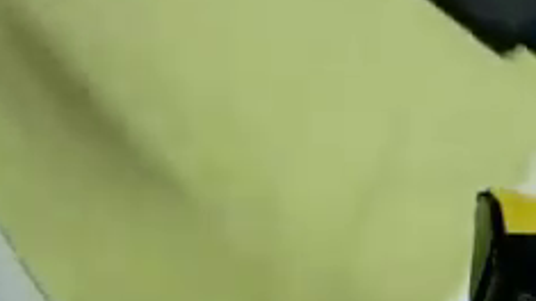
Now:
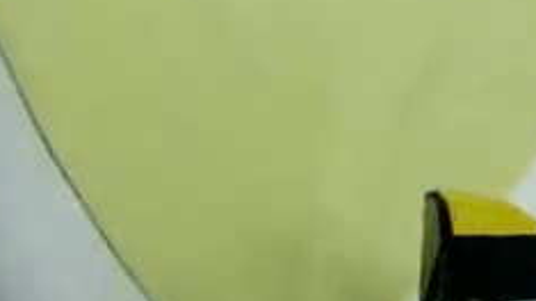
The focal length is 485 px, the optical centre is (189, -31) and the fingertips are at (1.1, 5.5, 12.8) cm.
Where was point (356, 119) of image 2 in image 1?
[314, 225]
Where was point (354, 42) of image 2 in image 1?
[304, 153]
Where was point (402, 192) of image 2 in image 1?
[365, 286]
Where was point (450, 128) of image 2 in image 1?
[406, 222]
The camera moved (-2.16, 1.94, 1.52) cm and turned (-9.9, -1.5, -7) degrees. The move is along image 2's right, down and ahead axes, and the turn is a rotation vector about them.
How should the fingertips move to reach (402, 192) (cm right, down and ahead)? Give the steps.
Match in image 1: (365, 286)
Lens distortion: too large to triangulate
Estimated depth: about 14.3 cm
Right of the camera: about 7.3 cm
Down from the camera: about 7.7 cm
From the fingertips = (right, down, depth) - fingertips = (7.3, 7.7, 14.3) - (1.1, 5.5, 12.8) = (6.2, 2.2, 1.5) cm
Would closing now pinch that exact spot? no
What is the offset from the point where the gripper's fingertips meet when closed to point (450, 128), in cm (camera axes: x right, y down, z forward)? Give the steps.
Match in image 1: (406, 222)
Lens distortion: too large to triangulate
Estimated depth: about 15.4 cm
Right of the camera: about 9.6 cm
Down from the camera: about 5.9 cm
From the fingertips = (right, down, depth) - fingertips = (9.6, 5.9, 15.4) - (1.1, 5.5, 12.8) = (8.5, 0.4, 2.6) cm
Would closing now pinch that exact spot? no
